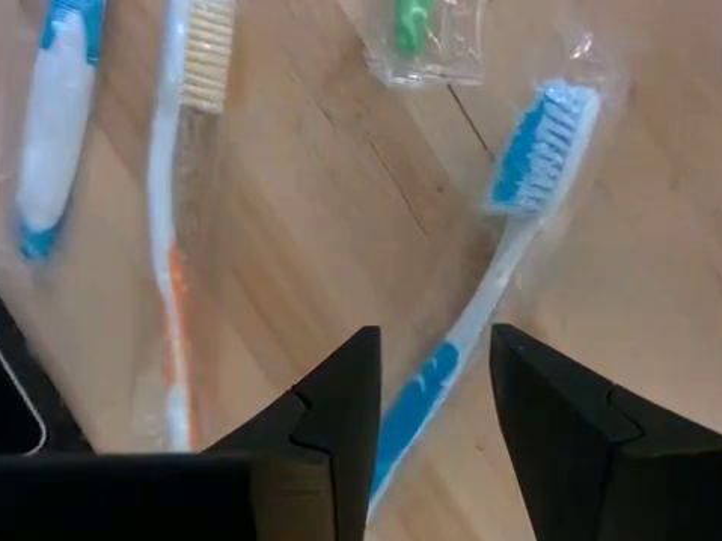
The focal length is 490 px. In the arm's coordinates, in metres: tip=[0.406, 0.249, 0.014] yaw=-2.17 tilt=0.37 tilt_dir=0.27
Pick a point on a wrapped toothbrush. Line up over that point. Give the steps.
Wrapped toothbrush: at (463, 339)
Where the gripper would land: (455, 337)
Error right in the picture ~ 0.001 m
Error up in the picture ~ 0.000 m
Picture right, in the arm's axes = (cos(yaw), sin(yaw)) = (cos(-2.17), sin(-2.17)) = (-0.564, -0.826)
Picture up, in the arm's axes = (-sin(yaw), cos(yaw)) = (0.826, -0.564)
Move = error right * picture right + error up * picture up = 0.001 * (-0.564, -0.826) + 0.000 * (0.826, -0.564) = (-0.001, -0.001) m
Target = tip + move = (0.406, 0.249) + (-0.001, -0.001) = (0.405, 0.248) m
Distance to move = sqrt((-0.001)**2 + (-0.001)**2) = 0.001 m
Lined up already (within 0.02 m)? 0.001 < 0.02, so yes
